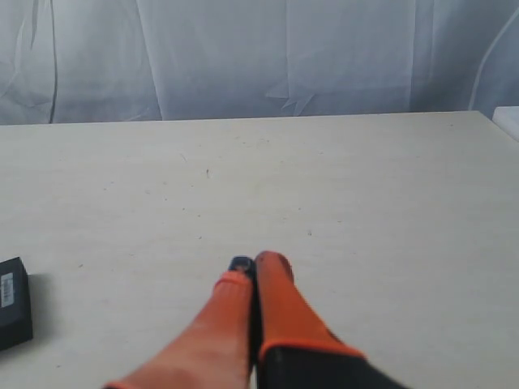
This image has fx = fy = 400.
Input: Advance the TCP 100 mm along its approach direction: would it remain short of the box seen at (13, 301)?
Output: Yes.
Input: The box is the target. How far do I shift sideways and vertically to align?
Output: The gripper is lined up with the box once it moves 191 mm left and 131 mm down.
